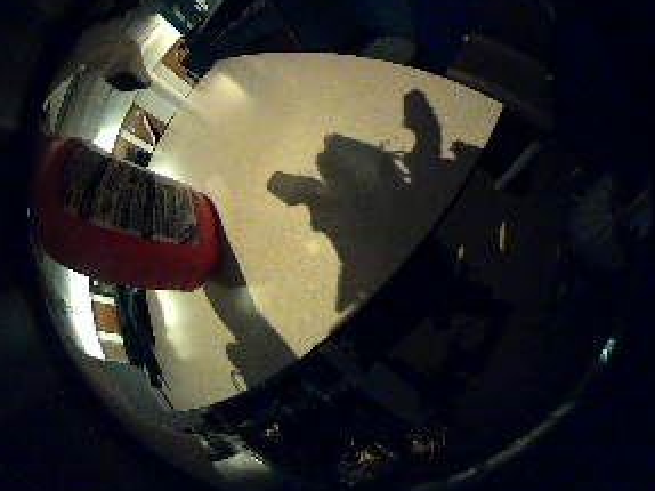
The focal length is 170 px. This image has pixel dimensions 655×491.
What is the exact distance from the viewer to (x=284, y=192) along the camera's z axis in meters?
0.093

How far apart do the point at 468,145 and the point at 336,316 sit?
97 millimetres

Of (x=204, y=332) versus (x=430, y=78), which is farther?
(x=204, y=332)

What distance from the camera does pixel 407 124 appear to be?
2.56 inches

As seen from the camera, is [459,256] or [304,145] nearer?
[304,145]

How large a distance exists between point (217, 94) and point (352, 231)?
0.330m

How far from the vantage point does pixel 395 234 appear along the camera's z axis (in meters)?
0.067

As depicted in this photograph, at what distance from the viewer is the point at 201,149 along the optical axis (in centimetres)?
16.0

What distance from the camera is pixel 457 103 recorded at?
0.053 m

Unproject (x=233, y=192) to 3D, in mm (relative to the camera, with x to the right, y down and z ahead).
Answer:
(-70, -35, 114)

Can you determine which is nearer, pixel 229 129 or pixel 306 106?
pixel 306 106

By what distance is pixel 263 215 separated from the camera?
9.8 centimetres

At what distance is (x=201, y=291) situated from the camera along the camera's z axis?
0.404ft

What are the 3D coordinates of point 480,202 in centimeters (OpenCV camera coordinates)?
(75.3, -16.8, 64.1)

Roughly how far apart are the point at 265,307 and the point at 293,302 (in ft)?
0.063

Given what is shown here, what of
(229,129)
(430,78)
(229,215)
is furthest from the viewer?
(229,129)

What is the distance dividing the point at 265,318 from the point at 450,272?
2.850 feet

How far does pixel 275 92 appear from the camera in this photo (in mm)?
113

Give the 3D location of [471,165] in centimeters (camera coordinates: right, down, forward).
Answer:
(6.2, -3.0, 5.3)

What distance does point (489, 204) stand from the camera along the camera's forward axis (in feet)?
2.042

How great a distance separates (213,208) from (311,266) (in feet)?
0.337

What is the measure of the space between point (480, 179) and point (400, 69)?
37.56 inches

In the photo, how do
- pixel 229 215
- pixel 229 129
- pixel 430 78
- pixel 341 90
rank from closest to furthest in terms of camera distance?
1. pixel 430 78
2. pixel 341 90
3. pixel 229 215
4. pixel 229 129
